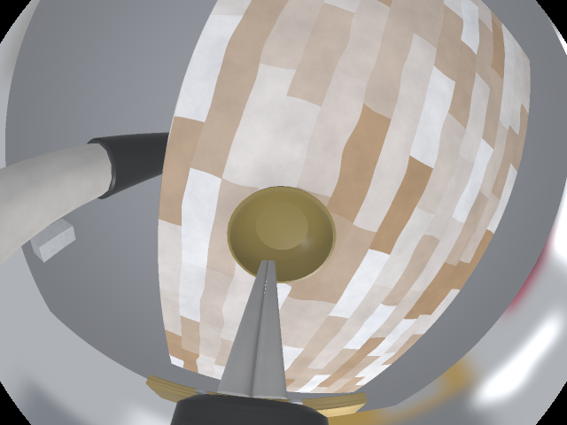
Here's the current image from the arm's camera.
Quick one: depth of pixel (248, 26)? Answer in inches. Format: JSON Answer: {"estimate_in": 6.3}
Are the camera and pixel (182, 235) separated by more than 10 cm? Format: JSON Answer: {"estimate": true}
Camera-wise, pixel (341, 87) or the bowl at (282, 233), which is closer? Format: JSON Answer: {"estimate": "pixel (341, 87)"}
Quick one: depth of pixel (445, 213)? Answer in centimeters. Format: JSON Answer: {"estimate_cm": 23.8}
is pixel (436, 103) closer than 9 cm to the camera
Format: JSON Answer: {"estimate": false}
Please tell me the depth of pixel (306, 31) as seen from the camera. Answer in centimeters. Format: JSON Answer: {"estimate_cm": 16.4}
